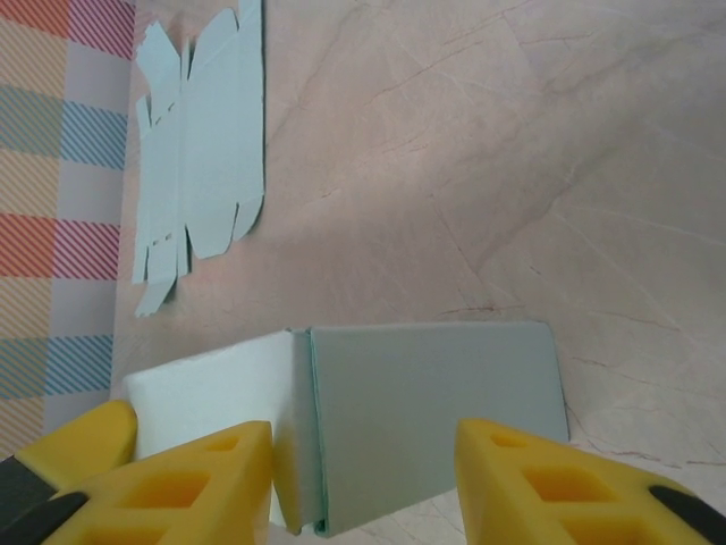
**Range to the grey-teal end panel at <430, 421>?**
11.5 cm.

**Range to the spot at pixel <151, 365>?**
50.2 cm.

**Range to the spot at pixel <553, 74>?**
15.8 cm.

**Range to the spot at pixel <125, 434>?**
17.2 cm.

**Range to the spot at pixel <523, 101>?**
16.7 cm.

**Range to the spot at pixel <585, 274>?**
14.7 cm.

